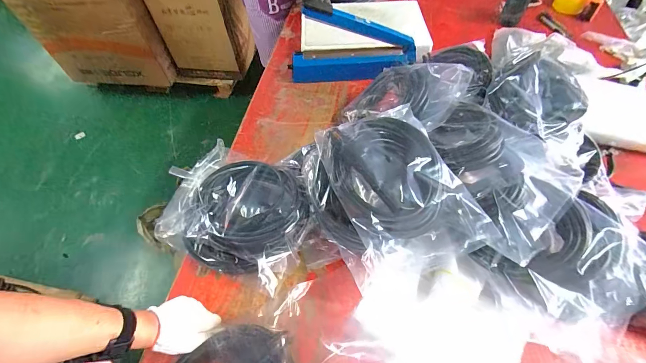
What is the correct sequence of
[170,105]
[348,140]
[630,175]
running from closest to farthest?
[348,140]
[630,175]
[170,105]

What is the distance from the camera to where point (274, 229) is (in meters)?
0.638

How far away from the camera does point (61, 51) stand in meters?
1.730

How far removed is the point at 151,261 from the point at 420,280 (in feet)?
4.301

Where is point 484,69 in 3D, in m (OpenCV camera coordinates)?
(0.446, -0.311, 0.870)

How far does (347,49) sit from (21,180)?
6.480ft

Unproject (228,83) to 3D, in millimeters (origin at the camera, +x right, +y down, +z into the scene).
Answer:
(-594, -616, 1974)

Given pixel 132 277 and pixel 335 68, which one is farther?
pixel 132 277

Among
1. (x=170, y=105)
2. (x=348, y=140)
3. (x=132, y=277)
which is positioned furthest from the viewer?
(x=170, y=105)

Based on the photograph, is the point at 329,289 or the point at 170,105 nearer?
the point at 329,289

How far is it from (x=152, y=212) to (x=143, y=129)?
1092 millimetres

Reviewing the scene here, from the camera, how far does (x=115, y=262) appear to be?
1.480 metres

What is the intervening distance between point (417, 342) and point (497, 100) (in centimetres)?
60.7

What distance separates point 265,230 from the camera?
639 millimetres

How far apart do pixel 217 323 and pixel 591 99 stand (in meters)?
1.095

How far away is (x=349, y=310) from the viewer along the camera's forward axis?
64.0 centimetres

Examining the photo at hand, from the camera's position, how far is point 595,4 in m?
1.156

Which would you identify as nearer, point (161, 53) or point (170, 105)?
point (161, 53)

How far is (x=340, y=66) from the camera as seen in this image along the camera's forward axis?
1.001m

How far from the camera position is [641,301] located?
0.515 meters

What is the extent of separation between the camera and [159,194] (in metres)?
1.753

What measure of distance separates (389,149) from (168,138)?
65.92 inches

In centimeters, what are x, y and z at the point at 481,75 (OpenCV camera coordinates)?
(43.3, -28.8, 85.7)
